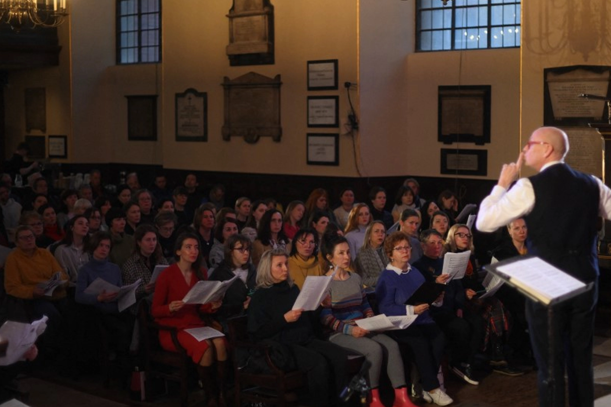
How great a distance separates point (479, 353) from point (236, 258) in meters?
2.15

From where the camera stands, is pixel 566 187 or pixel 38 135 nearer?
pixel 566 187

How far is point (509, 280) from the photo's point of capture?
12.6 ft

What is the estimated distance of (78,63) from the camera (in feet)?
59.4

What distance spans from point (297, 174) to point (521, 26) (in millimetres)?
4587

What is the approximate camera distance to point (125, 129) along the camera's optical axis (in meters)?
18.1

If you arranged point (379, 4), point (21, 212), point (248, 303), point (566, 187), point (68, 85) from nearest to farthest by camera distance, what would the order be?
point (566, 187), point (248, 303), point (21, 212), point (379, 4), point (68, 85)

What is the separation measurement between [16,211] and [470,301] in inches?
247

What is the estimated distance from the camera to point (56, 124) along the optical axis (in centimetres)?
1845

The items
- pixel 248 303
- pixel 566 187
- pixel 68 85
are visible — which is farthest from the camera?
pixel 68 85

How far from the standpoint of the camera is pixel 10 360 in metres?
4.93

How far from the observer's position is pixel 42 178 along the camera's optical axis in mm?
13437

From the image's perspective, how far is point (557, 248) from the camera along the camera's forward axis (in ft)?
14.6

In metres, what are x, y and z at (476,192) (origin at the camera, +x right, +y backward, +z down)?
(2.24, -13.08, -0.14)

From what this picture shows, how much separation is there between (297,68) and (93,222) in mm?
5669

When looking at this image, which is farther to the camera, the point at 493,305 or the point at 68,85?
the point at 68,85

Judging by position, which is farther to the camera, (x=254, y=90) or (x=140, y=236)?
(x=254, y=90)

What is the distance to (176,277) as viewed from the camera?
710cm

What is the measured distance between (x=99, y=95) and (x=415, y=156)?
22.9ft

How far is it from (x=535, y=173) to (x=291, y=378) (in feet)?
17.8

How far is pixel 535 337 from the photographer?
14.8ft

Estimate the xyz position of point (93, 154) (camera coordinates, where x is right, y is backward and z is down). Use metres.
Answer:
(-3.84, -18.28, -0.89)

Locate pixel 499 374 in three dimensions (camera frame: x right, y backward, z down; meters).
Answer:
(1.53, -7.85, 1.35)
